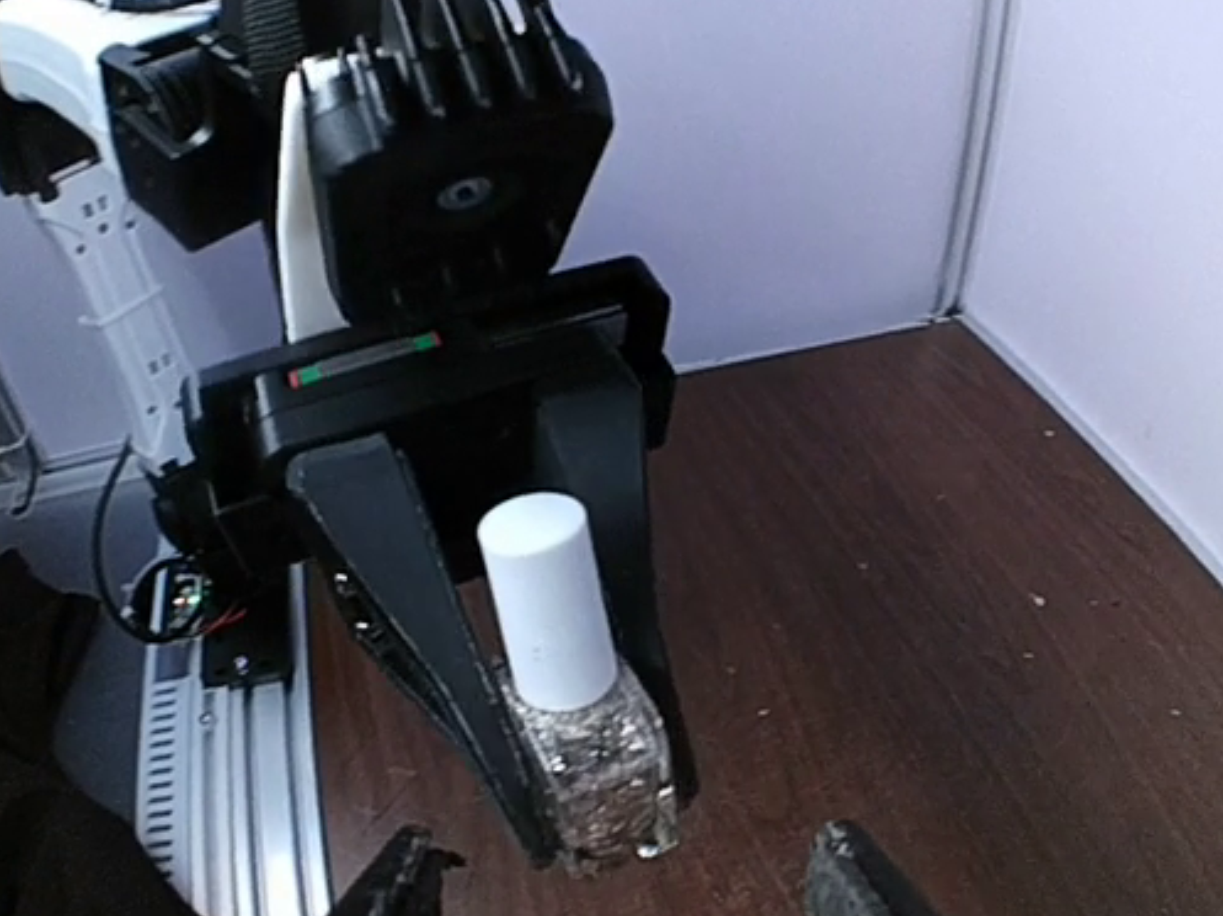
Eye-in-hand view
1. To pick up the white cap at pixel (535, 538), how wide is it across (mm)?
15 mm
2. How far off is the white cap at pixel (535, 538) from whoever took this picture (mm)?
113 mm
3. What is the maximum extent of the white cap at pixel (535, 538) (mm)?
33 mm
